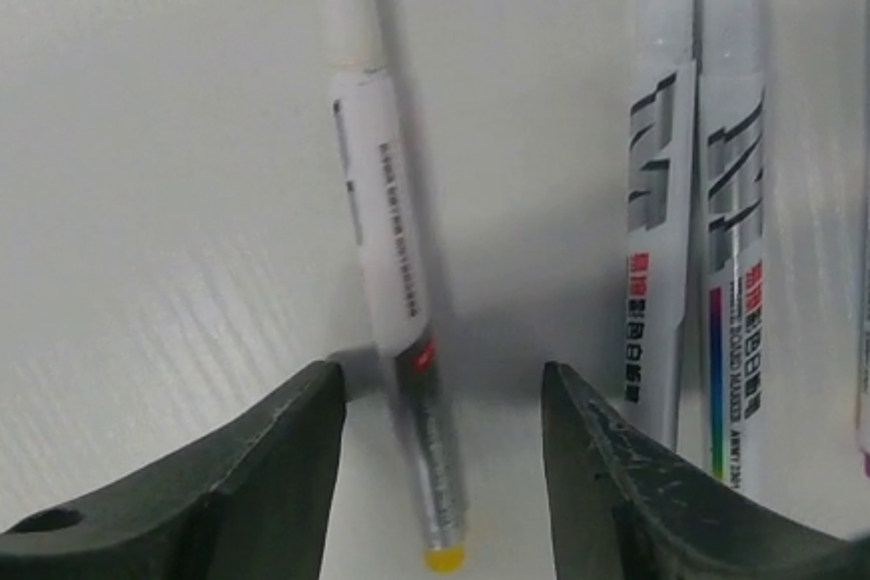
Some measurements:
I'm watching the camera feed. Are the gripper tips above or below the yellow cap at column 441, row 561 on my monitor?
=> Above.
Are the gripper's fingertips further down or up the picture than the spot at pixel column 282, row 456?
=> Up.
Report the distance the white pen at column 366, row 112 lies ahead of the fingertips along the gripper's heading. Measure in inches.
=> 0.8 inches.
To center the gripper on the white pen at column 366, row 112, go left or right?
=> Left.
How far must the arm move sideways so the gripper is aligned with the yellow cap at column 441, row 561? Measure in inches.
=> Left 0.3 inches.
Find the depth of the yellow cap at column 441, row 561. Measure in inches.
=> 6.3 inches.
